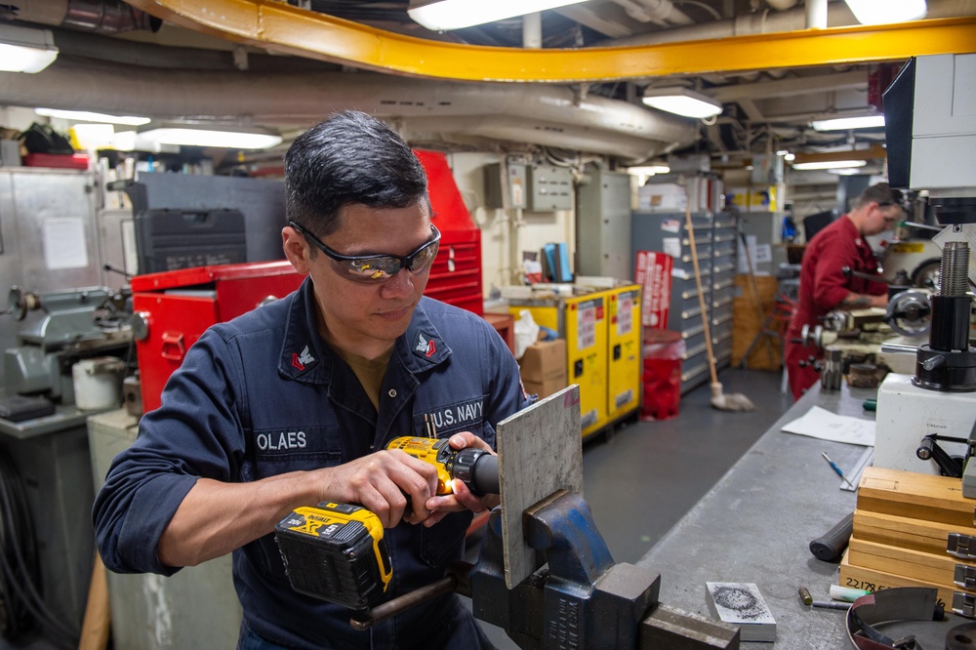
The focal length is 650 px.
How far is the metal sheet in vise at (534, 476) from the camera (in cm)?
82.2
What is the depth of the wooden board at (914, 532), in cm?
115.3
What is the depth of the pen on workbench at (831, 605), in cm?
116.7
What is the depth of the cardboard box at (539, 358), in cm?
380.7
